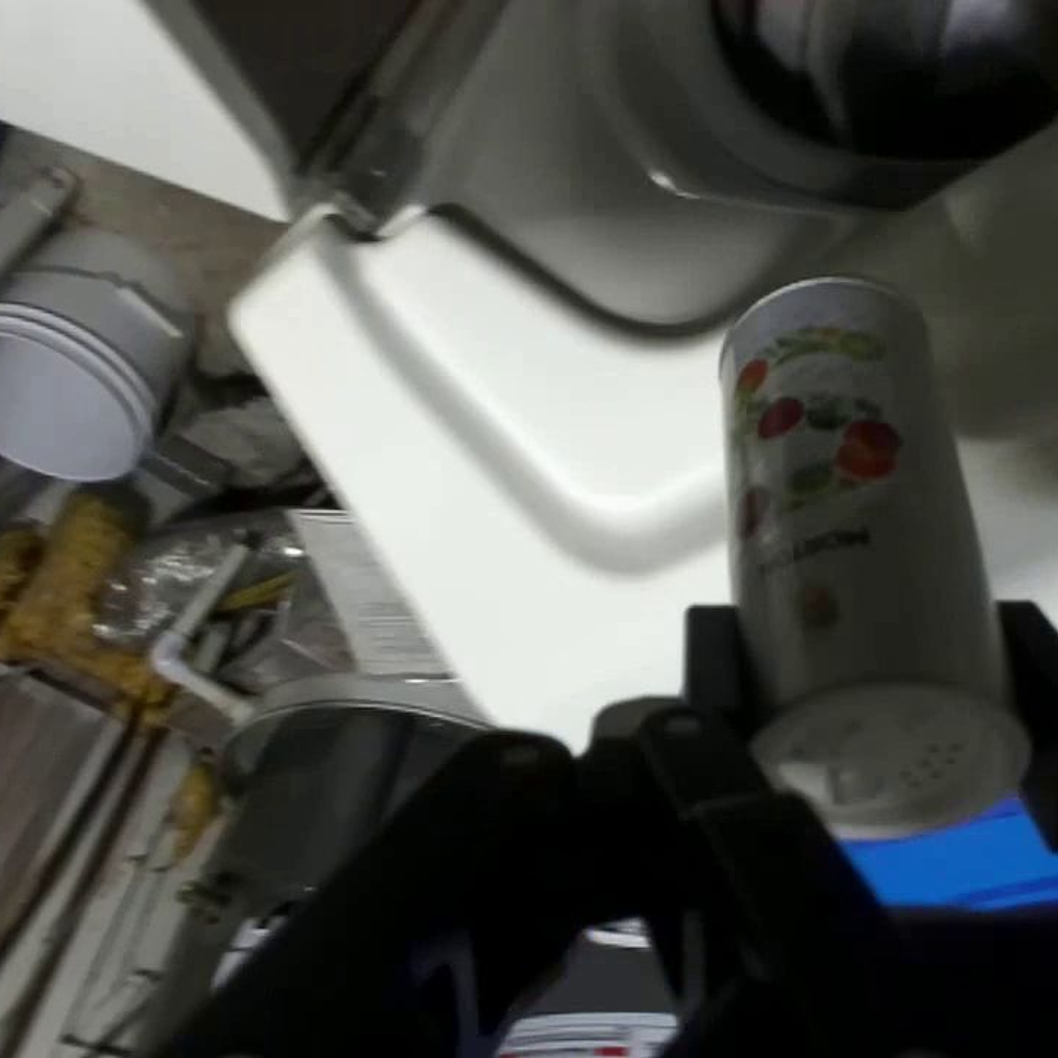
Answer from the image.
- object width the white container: 3.6 centimetres
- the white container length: 9.1 centimetres
